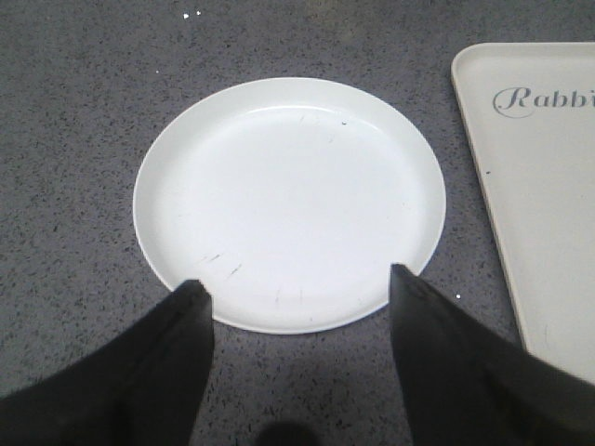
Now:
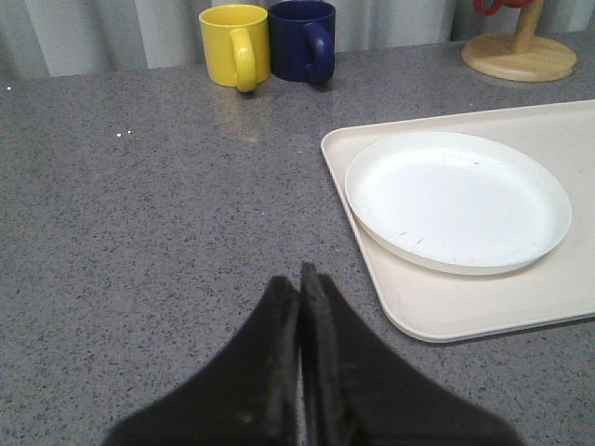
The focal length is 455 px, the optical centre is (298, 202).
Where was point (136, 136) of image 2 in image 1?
[204, 19]
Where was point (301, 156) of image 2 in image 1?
[420, 78]
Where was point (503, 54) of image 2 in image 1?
out of view
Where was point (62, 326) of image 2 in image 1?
[101, 290]
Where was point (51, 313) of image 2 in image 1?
[89, 269]
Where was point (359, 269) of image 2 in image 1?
[491, 275]
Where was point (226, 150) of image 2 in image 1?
[318, 57]
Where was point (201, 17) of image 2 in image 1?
out of view
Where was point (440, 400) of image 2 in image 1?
on the gripper
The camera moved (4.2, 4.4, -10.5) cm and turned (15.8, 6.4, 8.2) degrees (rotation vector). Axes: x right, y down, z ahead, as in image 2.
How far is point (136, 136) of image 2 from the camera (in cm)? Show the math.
In image 1: (204, 19)
Lens distortion: small
With the camera's turn undone = (204, 19) rotated by (-15.8, -6.4, -8.2) degrees = (142, 168)
Parallax in y = 168 - 136 = 32 px
Pixels from centre = 168 - 202 = -34 px
Depth = (focal length × move down - pixels from centre × move ahead) / parallax = (455 × 4.4 - (-34) × (-10.5)) / 32 = (2002 - 357) / 32 = 1645 / 32 = 51.4 cm
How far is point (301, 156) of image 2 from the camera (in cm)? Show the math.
In image 1: (420, 78)
Lens distortion: small
With the camera's turn undone = (420, 78) rotated by (-15.8, -6.4, -8.2) degrees = (354, 196)
Parallax in x = 354 - 301 = 53 px
Pixels from centre = 354 - 298 = 56 px
Depth = (focal length × move right - pixels from centre × move ahead) / parallax = (455 × 4.2 - 56 × (-10.5)) / 53 = (1911 - (-588)) / 53 = 2499 / 53 = 47.2 cm
